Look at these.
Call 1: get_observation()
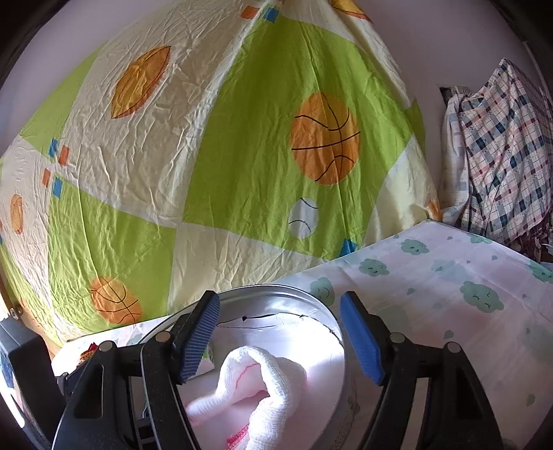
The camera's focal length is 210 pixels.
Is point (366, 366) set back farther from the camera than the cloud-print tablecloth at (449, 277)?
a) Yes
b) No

b) No

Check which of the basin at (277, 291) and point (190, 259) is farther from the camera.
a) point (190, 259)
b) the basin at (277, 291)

a) point (190, 259)

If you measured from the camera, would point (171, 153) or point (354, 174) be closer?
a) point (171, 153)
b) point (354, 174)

a) point (171, 153)

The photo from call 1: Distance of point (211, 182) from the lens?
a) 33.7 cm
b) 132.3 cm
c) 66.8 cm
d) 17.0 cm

a) 33.7 cm

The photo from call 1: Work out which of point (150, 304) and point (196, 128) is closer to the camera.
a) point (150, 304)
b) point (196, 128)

b) point (196, 128)

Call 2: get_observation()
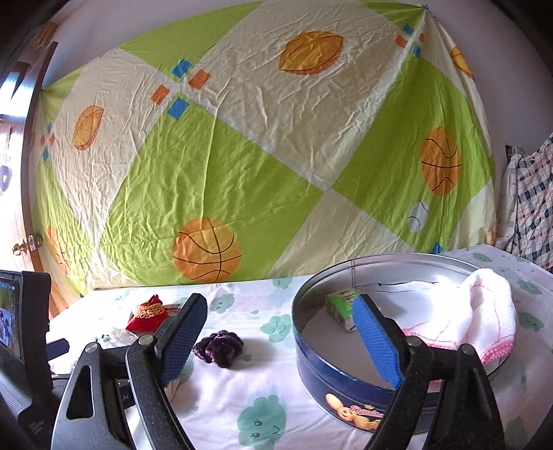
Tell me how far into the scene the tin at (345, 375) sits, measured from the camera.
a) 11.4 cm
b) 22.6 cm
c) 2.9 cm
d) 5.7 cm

a) 11.4 cm

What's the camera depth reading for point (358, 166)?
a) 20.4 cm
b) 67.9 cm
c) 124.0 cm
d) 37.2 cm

d) 37.2 cm

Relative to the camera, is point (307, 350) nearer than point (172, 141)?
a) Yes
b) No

a) Yes

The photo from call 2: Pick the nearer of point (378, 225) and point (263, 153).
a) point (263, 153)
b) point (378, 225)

a) point (263, 153)

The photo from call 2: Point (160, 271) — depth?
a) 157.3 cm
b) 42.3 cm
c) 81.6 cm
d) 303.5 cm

b) 42.3 cm

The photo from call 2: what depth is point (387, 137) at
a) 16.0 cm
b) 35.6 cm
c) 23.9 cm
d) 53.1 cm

b) 35.6 cm

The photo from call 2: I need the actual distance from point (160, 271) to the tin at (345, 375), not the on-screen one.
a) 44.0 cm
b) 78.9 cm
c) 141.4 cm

a) 44.0 cm

